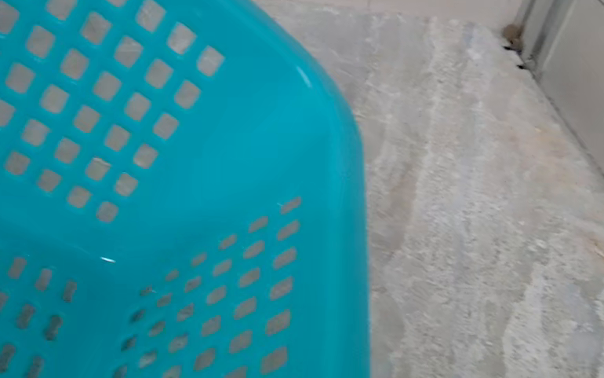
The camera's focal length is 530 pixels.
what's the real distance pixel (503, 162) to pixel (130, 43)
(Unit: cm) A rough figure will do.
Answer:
About 22cm.
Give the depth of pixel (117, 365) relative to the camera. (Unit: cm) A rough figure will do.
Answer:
About 18cm.
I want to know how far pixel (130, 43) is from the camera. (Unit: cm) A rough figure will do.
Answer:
About 18cm.
